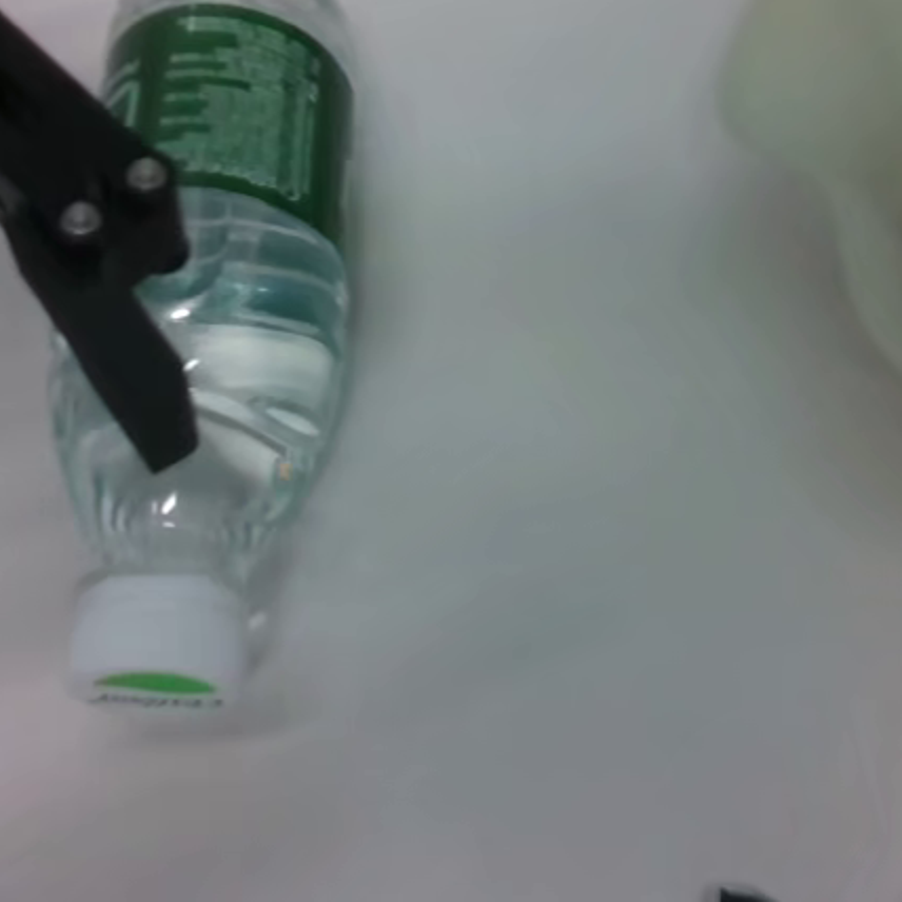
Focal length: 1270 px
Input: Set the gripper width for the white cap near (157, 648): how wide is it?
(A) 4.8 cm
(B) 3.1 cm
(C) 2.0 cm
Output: B
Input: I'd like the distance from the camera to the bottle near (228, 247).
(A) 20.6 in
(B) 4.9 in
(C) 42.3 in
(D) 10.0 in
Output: D
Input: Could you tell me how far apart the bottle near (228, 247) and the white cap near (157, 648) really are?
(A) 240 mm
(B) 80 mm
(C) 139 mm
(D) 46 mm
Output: B
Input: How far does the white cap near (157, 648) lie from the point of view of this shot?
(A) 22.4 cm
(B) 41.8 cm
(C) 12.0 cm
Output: A
